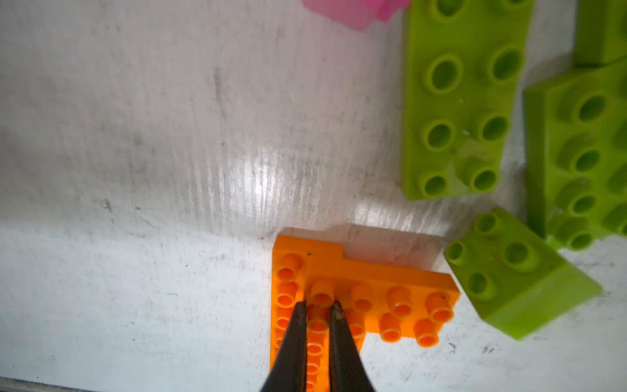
The z-distance from the camera to the surface at 152,313 is 0.13 metres.
The z-distance from the camera to the surface at 161,144 is 0.09 metres.
The z-distance from the camera to the surface at 330,179 is 0.09 metres.
The z-distance from the camera to the surface at 303,193 is 0.10 metres.
The z-distance from the camera to the surface at 365,183 is 0.10 metres.
The z-distance from the camera to the surface at 221,229 is 0.11 metres.
Looking through the camera, the surface at 254,175 is about 0.09 metres away.
